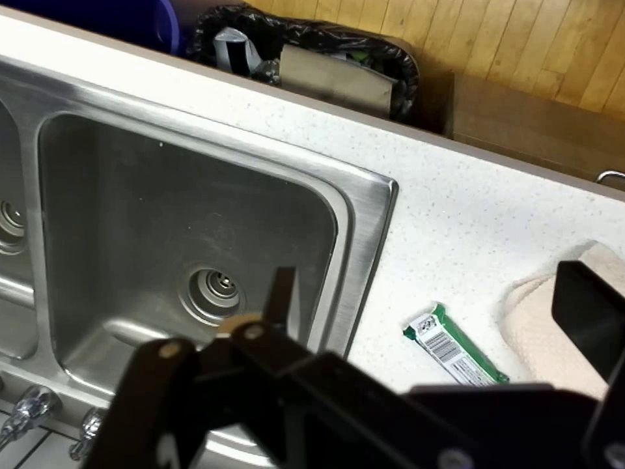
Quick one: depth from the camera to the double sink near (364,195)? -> around 45.7 centimetres
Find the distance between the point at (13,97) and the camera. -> around 51.0 centimetres
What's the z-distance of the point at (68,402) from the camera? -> around 71.1 centimetres
